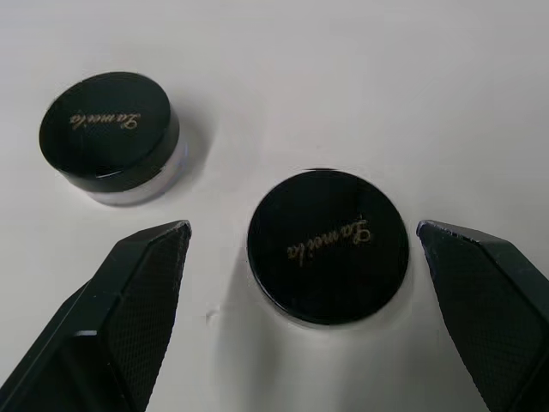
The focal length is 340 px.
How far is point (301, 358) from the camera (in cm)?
11.3
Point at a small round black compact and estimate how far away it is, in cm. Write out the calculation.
Location: (328, 238)
Edge pixels: (271, 190), (384, 304)
Size in the image = sqrt((384 - 271)**2 + (304 - 190)**2) = 161 px
True size ~ 5.0 cm
Distance = focal length * true size / size in the image = 340 * 5.0 / 161 = 10.6 cm
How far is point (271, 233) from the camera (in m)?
0.11
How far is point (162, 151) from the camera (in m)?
0.13
